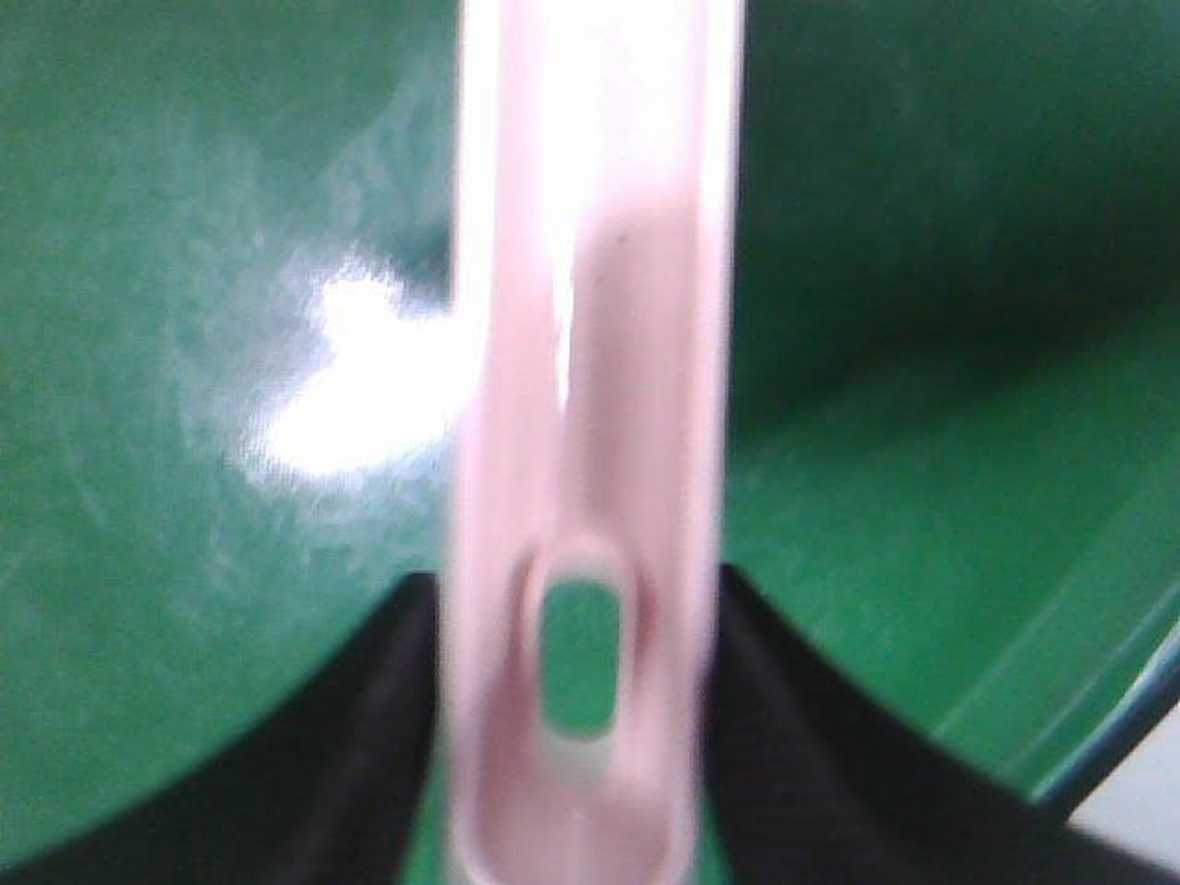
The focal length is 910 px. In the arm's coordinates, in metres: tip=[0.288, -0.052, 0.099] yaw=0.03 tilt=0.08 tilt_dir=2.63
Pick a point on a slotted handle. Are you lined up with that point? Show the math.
Slotted handle: pixel (590, 460)
Going straight down, the gripper lands at: (568, 629)
Error right in the picture ≈ 0.003 m
Error up in the picture ≈ 0.021 m
Picture right, in the arm's axes = (cos(yaw), sin(yaw)) = (cos(0.03), sin(0.03)) = (1.000, 0.030)
Picture up, in the arm's axes = (-sin(yaw), cos(yaw)) = (-0.030, 1.000)
Move = error right × picture right + error up × picture up = 0.003 × (1.000, 0.030) + 0.021 × (-0.030, 1.000) = (0.002, 0.021) m
New position = tip + move = (0.288, -0.052) + (0.002, 0.021) = (0.290, -0.031) m
Length of the move = √(0.002² + 0.021²) = 0.021 m
Lined up (within 0.02 m)? 0.021 ≥ 0.02, so no
